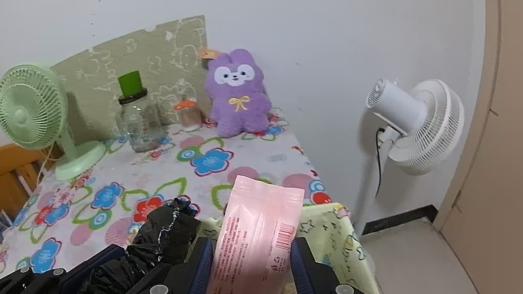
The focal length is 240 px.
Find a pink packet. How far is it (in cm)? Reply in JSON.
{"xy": [263, 214], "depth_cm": 12.6}
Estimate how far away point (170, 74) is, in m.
0.575
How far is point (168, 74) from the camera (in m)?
0.576
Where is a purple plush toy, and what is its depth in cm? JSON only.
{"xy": [234, 87], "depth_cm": 50.9}
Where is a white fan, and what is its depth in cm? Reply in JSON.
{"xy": [425, 118], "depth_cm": 49.7}
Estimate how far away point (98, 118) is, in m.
0.608
